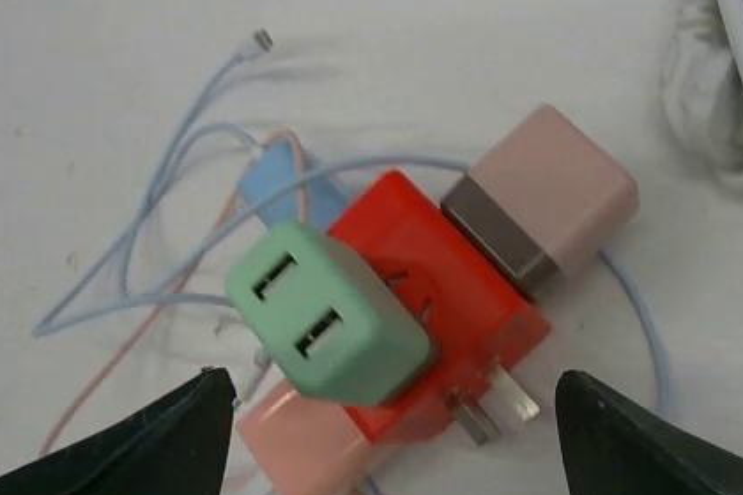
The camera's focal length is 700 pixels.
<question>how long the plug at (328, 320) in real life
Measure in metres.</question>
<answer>0.051</answer>
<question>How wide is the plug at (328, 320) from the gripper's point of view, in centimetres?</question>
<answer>3.2</answer>
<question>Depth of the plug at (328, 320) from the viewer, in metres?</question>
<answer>0.156</answer>
